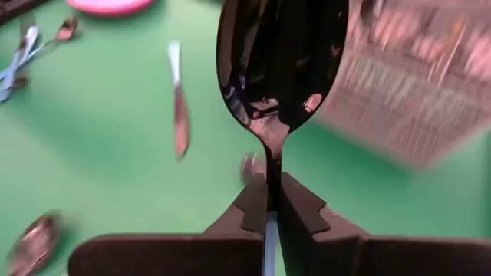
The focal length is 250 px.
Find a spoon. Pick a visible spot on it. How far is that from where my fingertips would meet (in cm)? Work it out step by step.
Where the fingertips would meet: pixel (271, 181), depth ~ 10.9 cm
Spoon: pixel (34, 246), depth ~ 24.8 cm
Forward = object depth - fingertip depth = 24.8 - 10.9 = 13.9 cm
Right of the fingertips ~ -22.5 cm
Down from the fingertips ~ 9.0 cm
Distance = sqrt(forward**2 + right**2 + down**2) = sqrt(13.9**2 + (-22.5)**2 + 9.0**2) = 27.9 cm
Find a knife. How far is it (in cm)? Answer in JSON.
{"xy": [181, 111], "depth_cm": 37.5}
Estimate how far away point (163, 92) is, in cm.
39.6
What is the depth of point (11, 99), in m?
0.377
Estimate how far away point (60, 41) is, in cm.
45.8
